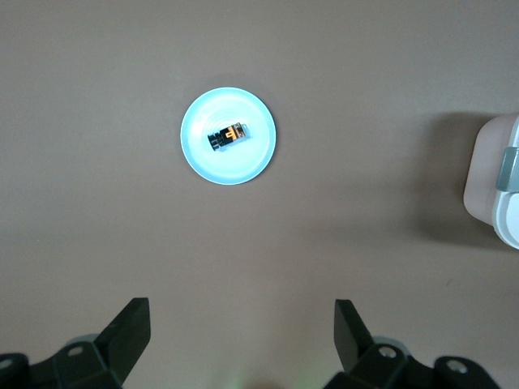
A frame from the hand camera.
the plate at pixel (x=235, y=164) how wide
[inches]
7.2in
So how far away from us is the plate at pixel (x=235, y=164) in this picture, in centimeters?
62.4cm
